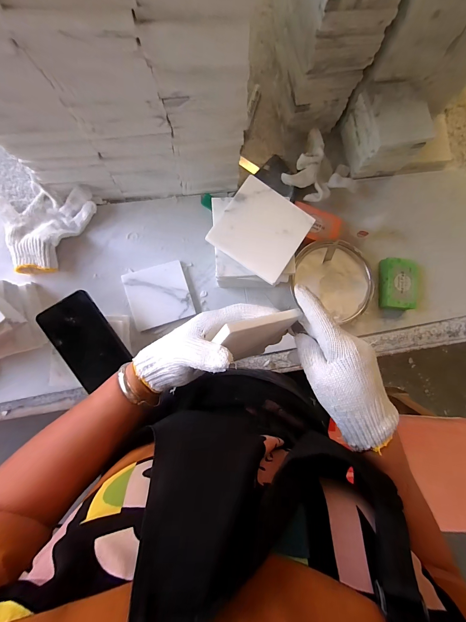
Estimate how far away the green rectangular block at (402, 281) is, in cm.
53.3
